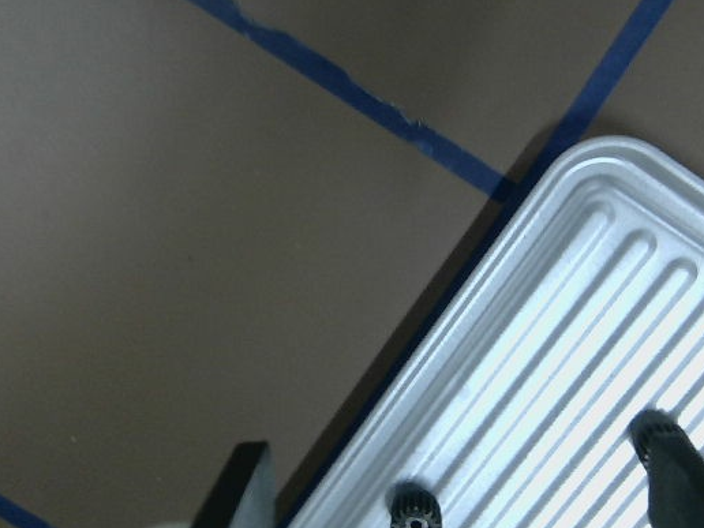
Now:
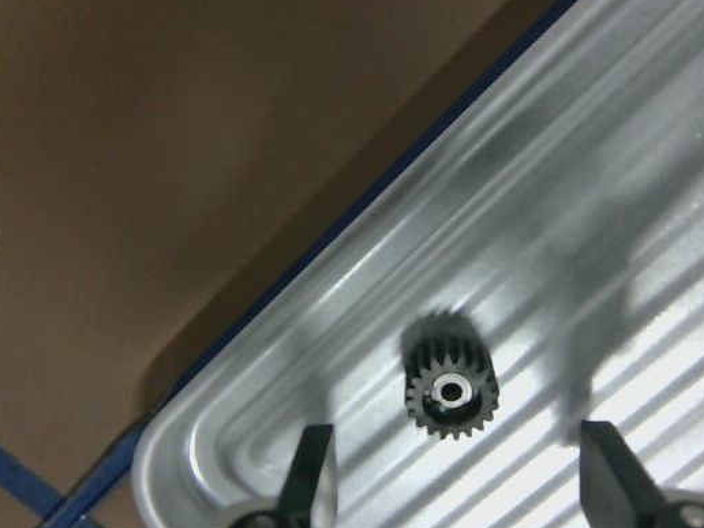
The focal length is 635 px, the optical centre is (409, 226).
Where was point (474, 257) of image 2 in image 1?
[414, 448]
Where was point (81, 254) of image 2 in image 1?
[204, 482]
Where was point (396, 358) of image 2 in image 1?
[385, 510]
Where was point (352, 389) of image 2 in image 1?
out of view
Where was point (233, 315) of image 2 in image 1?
[291, 500]
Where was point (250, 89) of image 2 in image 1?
[280, 383]
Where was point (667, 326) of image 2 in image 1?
[529, 466]
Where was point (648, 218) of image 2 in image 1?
[502, 412]
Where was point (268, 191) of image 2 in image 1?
[298, 432]
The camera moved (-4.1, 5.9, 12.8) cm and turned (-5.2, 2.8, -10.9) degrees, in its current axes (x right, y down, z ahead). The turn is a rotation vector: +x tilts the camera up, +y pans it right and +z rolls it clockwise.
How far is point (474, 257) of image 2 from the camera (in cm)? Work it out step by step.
Same point in image 1: (414, 448)
Lens distortion: small
Without the rotation = (414, 448) rotated by (5.2, -2.8, 10.9) degrees = (348, 380)
Shift in x = 348 - 474 = -126 px
Pixels from centre = 348 - 409 = -61 px
Depth = (focal length * move right - pixels from centre * move ahead) / shift = (635 * (-4.1) - (-61) * 12.8) / (-126) = (-2603.5 - (-780.8)) / (-126) = -1822.7 / (-126) = 14.5 cm
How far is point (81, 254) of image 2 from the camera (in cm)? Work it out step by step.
Same point in image 1: (204, 482)
Lens distortion: small
Without the rotation = (204, 482) rotated by (5.2, -2.8, 10.9) degrees = (137, 376)
Shift in y = 376 - 254 = 122 px
Pixels from centre = 376 - 226 = 150 px
Depth = (focal length * move down - pixels from centre * move ahead) / shift = (635 * 5.9 - 150 * 12.8) / 122 = (3746.5 - 1920) / 122 = 1826.5 / 122 = 15.0 cm
